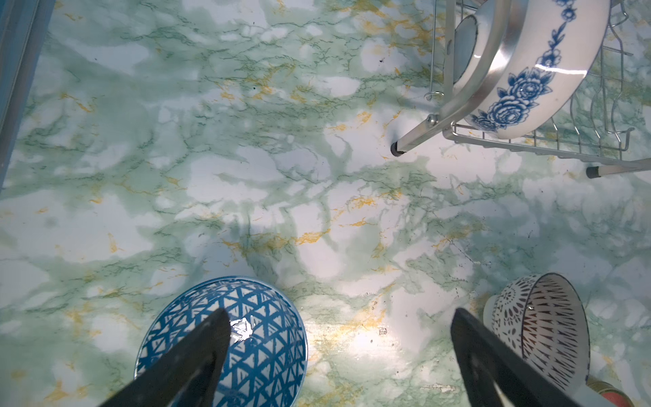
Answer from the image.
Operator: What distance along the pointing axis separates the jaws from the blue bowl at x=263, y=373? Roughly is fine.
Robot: approximately 5 centimetres
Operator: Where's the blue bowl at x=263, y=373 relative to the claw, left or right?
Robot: left
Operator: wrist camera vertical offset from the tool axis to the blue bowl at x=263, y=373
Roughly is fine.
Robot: down by 14 centimetres
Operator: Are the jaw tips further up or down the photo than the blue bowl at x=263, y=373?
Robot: up
